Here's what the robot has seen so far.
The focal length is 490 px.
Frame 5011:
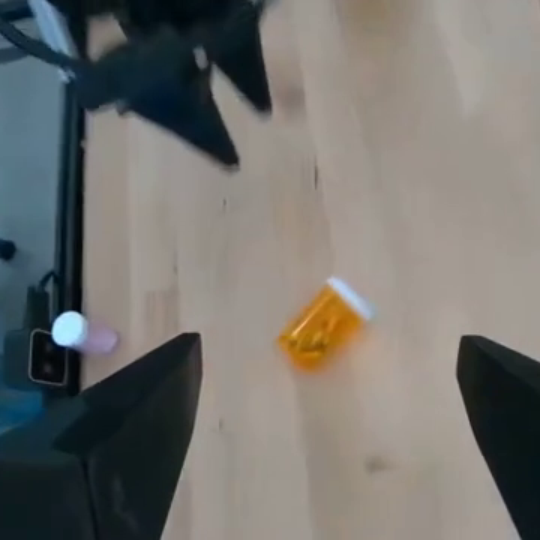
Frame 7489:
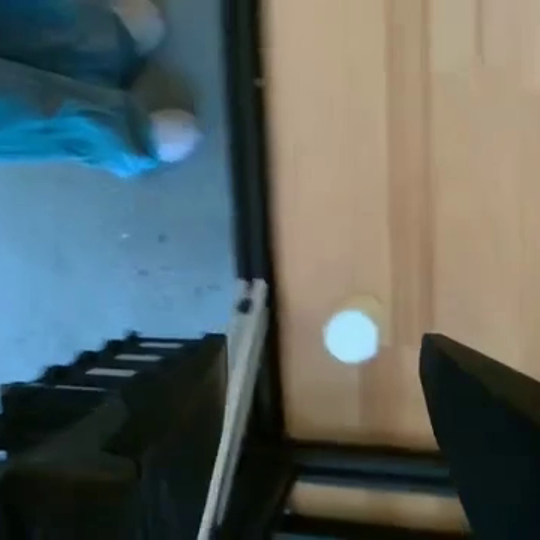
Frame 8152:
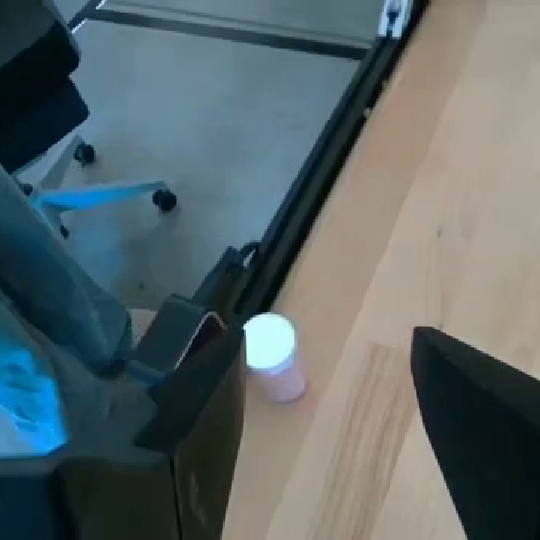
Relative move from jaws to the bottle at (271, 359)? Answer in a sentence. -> The three-part move needed to put the fingertips on the bottle at (271, 359) is 0.7 inches to the left, 2.3 inches down and 3.5 inches forward.
